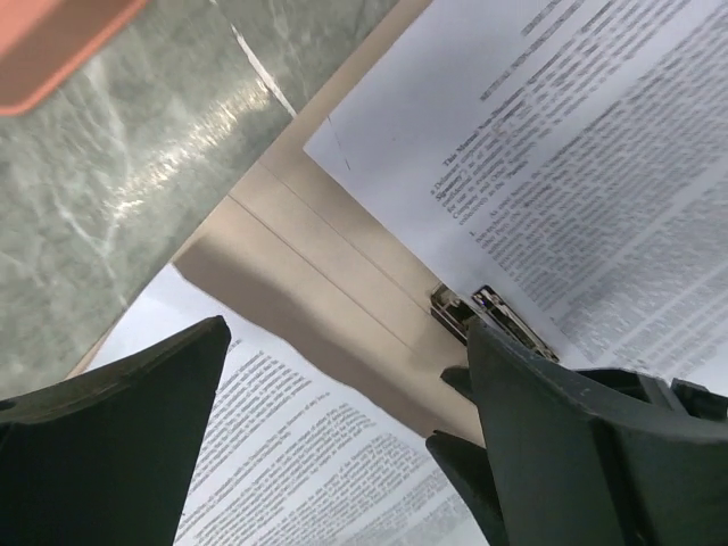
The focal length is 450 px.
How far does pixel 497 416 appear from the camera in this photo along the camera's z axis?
118mm

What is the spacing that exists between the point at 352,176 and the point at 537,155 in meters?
0.084

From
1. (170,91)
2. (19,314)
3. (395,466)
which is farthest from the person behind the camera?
(395,466)

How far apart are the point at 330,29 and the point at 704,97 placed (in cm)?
16.6

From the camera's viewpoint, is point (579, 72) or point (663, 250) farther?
point (663, 250)

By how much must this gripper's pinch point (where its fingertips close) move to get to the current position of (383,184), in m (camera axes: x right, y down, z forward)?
(0.016, -0.059, 0.051)

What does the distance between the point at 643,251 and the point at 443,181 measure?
0.112 m

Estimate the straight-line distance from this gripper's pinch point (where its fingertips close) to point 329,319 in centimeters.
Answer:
7.8

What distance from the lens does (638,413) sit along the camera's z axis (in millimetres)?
73

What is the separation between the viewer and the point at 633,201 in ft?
0.696

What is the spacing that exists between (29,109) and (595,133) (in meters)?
0.240

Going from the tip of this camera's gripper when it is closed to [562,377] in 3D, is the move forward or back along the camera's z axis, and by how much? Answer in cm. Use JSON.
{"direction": "back", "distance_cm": 5.5}

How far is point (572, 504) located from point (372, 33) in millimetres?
172

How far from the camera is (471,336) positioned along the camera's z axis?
5.85 inches

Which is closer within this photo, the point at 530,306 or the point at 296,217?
the point at 296,217

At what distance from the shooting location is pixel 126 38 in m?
0.170

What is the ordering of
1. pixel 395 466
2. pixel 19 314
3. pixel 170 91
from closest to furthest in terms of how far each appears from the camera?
pixel 170 91
pixel 19 314
pixel 395 466

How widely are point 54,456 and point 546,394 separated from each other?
86mm

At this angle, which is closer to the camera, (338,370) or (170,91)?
(170,91)

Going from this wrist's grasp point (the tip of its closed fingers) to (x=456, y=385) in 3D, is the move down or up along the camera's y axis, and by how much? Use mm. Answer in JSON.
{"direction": "down", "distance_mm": 29}

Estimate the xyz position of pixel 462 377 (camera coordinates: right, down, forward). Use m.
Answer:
(0.043, 0.043, 0.190)

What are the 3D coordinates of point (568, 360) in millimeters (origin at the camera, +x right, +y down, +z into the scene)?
(115, 47, 248)

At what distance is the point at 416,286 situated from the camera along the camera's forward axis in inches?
8.76

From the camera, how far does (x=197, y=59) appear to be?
175 mm

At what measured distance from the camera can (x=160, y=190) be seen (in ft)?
0.640

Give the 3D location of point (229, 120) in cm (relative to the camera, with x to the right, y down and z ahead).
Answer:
(-5.6, -6.5, 18.5)

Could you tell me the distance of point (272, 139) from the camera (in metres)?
0.190
